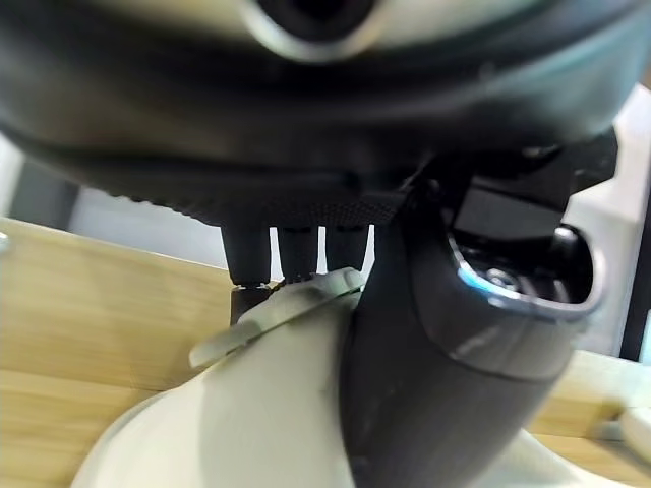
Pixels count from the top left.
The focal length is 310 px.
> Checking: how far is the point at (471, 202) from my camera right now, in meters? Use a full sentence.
In camera coordinates, the point at (471, 202) has a depth of 0.060m.
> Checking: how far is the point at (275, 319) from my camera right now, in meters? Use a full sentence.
In camera coordinates, the point at (275, 319) has a depth of 0.102m.
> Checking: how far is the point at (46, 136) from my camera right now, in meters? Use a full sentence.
In camera coordinates, the point at (46, 136) has a depth of 0.053m.
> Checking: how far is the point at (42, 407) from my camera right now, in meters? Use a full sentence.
In camera coordinates, the point at (42, 407) has a depth of 0.145m.
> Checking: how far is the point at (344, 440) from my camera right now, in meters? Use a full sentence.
In camera coordinates, the point at (344, 440) has a depth of 0.079m.
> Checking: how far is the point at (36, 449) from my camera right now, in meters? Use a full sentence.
In camera coordinates, the point at (36, 449) has a depth of 0.129m.
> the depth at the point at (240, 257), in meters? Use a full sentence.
The camera is separated from the point at (240, 257) by 0.129m.
